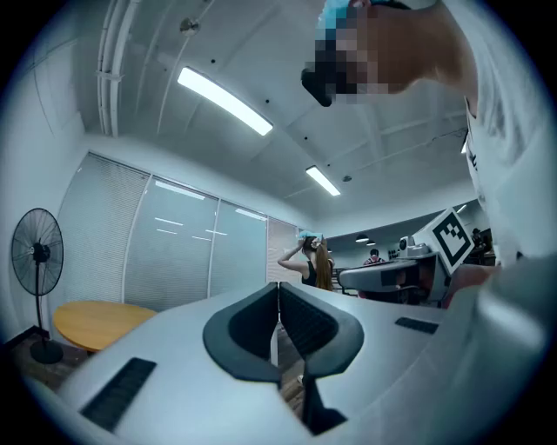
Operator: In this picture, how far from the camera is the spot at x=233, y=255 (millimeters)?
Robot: 2052 millimeters
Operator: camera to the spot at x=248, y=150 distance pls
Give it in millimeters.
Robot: 2642 millimeters
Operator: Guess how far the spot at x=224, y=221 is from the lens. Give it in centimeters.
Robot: 208.3 centimeters
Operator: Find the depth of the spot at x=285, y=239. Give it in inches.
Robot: 123.8 inches
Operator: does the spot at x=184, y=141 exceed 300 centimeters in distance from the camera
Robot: no
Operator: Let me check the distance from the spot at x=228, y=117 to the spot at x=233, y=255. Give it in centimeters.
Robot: 244.0 centimeters
